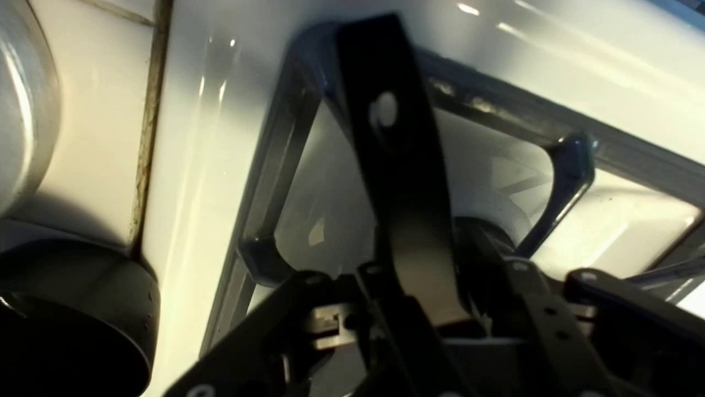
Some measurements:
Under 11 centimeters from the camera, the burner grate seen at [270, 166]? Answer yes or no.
No
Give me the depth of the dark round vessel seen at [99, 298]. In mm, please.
174
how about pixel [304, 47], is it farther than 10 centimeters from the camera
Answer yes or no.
Yes
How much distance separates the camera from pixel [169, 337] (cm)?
24.8
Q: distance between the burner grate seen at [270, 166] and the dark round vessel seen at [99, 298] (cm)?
9.2
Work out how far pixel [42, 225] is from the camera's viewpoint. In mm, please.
194
